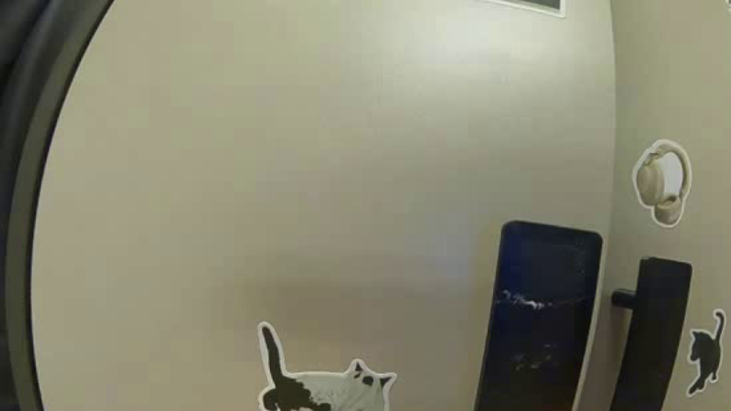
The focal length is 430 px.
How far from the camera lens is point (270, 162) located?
13.8cm

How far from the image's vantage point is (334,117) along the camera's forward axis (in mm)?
138

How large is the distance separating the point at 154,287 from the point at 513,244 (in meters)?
0.121

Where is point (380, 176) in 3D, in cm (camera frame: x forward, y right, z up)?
(13.5, 0.5, 1.1)

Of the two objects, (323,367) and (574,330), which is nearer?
(574,330)

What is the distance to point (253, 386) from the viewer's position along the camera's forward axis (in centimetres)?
13.2

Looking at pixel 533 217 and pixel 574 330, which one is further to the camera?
pixel 533 217

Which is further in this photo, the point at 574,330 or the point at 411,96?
the point at 411,96

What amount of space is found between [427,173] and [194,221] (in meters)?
0.080

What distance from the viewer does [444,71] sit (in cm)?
13.8

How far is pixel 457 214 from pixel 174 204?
97 millimetres

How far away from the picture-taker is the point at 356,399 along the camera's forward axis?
12.9 centimetres

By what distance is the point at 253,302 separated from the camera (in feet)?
0.440

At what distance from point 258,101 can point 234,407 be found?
0.121 metres

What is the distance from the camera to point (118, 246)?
13.9 cm

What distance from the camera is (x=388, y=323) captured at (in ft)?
0.428

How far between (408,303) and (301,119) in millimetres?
77

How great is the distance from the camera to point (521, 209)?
13.1cm

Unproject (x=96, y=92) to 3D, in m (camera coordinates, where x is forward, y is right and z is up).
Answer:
(0.147, -0.113, 0.058)

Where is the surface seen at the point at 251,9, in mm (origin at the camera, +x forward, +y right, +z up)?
(145, -45, 87)

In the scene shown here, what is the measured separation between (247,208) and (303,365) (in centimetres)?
6.2
